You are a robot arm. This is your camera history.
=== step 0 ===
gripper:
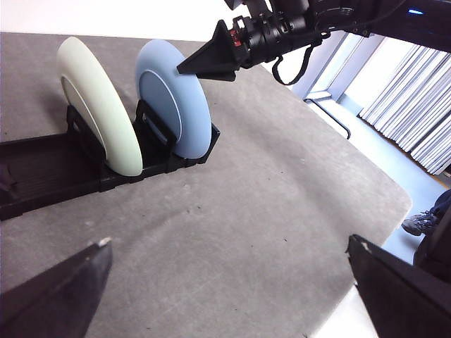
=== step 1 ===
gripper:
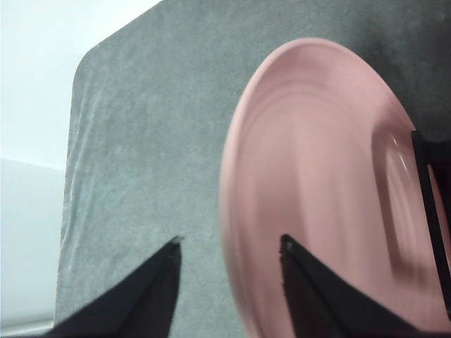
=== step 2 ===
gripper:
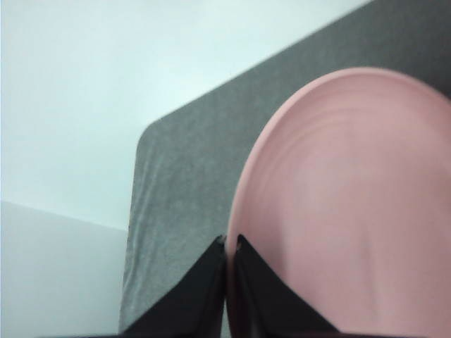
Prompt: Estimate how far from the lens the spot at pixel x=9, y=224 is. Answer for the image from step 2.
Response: 0.960 m

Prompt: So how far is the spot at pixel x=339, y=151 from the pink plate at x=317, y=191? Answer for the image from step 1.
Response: 0.043 m

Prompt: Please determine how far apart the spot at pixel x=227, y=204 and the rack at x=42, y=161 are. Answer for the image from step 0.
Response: 0.295 m

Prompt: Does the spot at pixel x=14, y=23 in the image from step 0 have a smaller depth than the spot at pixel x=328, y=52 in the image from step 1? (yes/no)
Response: no

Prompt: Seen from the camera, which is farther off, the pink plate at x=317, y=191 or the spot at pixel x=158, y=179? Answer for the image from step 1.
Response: the spot at pixel x=158, y=179

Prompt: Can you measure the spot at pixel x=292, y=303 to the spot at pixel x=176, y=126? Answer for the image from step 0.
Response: 0.321 m

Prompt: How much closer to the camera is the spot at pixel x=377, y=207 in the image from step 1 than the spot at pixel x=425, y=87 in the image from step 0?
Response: 2.809 m

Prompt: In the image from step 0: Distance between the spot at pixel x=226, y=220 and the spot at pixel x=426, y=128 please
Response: 3.226 m

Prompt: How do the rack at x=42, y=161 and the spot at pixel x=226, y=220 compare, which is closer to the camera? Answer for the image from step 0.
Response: the rack at x=42, y=161

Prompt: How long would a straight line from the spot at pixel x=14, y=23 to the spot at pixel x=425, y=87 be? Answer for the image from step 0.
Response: 3.308 m

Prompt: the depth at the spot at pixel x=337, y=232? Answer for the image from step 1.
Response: 0.170 m

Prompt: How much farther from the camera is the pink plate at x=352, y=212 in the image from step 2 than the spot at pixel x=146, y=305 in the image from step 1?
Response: 0.112 m

